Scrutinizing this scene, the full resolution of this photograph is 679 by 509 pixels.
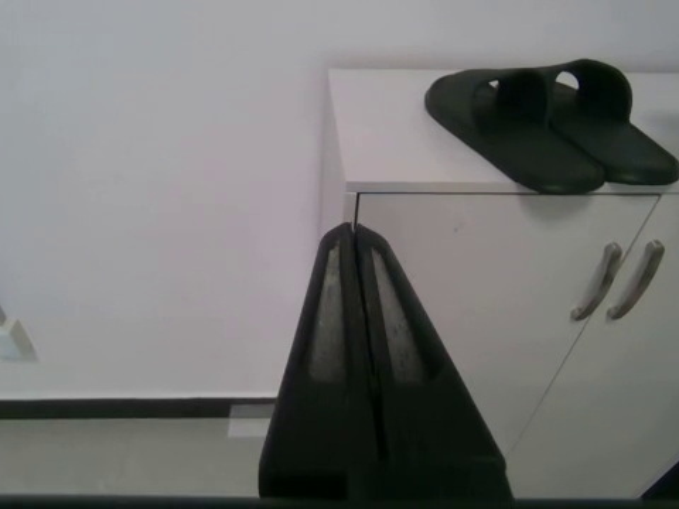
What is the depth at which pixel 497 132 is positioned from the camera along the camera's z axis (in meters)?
0.367

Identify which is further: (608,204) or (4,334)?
(4,334)

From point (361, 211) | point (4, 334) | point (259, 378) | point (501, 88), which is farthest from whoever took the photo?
point (259, 378)

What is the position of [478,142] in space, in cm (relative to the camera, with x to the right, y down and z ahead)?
(10.5, -8.6, 35.7)

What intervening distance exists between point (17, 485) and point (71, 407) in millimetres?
147

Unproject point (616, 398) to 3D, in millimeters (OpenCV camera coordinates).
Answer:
(310, 162, 529)

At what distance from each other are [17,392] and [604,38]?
107.3cm

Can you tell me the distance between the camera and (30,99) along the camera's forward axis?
0.506m

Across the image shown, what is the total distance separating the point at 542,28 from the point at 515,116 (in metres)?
0.221

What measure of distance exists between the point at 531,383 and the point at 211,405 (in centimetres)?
60.9

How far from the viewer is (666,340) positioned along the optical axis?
0.470m

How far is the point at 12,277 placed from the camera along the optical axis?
0.653m

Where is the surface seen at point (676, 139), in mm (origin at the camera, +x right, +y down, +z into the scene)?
(296, -101, 418)

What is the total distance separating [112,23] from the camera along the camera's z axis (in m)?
0.473

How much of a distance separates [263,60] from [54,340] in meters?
0.580

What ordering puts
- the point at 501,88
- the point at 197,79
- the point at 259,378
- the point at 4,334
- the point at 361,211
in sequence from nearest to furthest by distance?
the point at 361,211, the point at 501,88, the point at 197,79, the point at 4,334, the point at 259,378

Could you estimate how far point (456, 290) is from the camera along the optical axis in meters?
0.389

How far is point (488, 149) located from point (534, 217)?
6.1 cm

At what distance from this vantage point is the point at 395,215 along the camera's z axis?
0.333m

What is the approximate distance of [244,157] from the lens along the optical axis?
1.896 feet

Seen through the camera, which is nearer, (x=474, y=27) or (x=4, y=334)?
(x=474, y=27)

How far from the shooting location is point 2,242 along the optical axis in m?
0.616

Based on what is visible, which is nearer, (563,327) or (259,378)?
(563,327)
